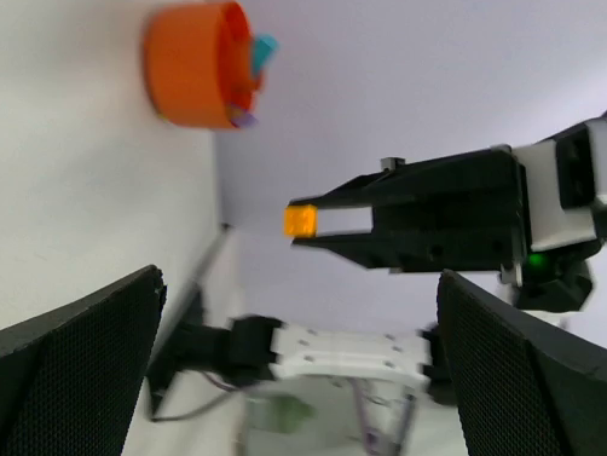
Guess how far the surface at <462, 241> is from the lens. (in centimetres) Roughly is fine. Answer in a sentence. The surface at <462, 241> appears at a camera distance of 25 cm.
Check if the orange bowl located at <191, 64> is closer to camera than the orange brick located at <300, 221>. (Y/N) N
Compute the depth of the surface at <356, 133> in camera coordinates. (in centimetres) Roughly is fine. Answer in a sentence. The estimated depth of the surface at <356, 133> from the camera is 79 cm.
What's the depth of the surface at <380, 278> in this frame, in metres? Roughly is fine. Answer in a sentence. The distance from the camera to the surface at <380, 278> is 0.92 m.
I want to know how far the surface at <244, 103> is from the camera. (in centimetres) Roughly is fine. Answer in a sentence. From the viewpoint of this photo, the surface at <244, 103> is 58 cm away.
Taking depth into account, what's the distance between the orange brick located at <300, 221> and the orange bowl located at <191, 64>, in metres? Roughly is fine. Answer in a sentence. A string stretched from the orange brick located at <300, 221> to the orange bowl located at <191, 64> would measure 0.32 m.
